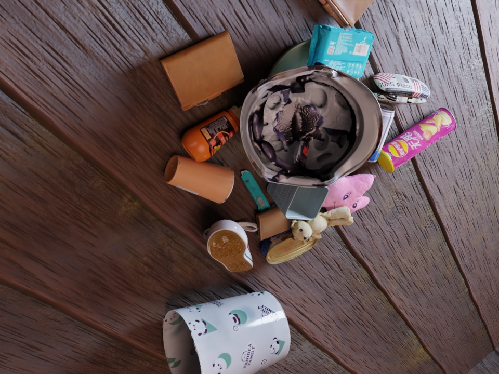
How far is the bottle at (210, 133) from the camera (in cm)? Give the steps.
Opposite edges: (181, 144), (240, 111)
Actual size parallel to the image plane ≈ 13.1 cm
Apparent size = √((240 - 181)² + (144 - 111)²) = 68 px
Focal length ≈ 480 px
Depth = focal length × actual size / apparent size = 480 × 13.1 / 68 = 92.5 cm
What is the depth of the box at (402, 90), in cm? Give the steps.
Opposite edges: (376, 86), (430, 91)
Actual size parallel to the image plane ≈ 12.4 cm
Apparent size = √((430 - 376)² + (91 - 86)²) = 54 px
Depth = focal length × actual size / apparent size = 480 × 12.4 / 54 = 110.2 cm
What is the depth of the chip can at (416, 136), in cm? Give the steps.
Opposite edges: (379, 164), (452, 114)
Actual size parallel to the image plane ≈ 22.5 cm
Apparent size = √((452 - 379)² + (164 - 114)²) = 88 px
Depth = focal length × actual size / apparent size = 480 × 22.5 / 88 = 122.7 cm
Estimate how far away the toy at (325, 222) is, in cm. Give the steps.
Opposite edges: (291, 234), (352, 216)
Actual size parallel to the image plane ≈ 15.2 cm
Apparent size = √((352 - 291)² + (234 - 216)²) = 64 px
Depth = focal length × actual size / apparent size = 480 × 15.2 / 64 = 114.0 cm
